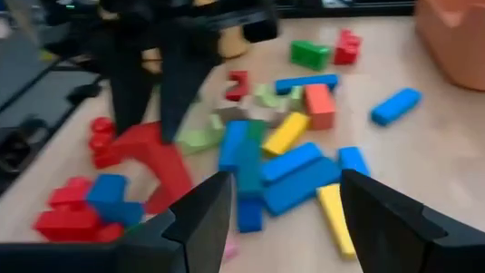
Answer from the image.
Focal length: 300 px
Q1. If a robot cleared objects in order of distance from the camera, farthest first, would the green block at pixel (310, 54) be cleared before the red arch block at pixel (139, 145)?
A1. yes

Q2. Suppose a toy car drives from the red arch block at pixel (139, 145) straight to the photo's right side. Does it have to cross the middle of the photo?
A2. yes

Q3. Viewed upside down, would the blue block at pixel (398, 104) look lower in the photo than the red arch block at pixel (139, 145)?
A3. yes

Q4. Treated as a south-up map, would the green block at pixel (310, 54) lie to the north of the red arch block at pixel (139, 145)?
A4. no

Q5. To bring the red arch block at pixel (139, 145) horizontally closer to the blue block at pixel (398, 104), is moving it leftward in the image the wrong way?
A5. yes

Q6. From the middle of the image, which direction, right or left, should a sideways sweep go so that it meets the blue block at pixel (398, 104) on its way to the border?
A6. right

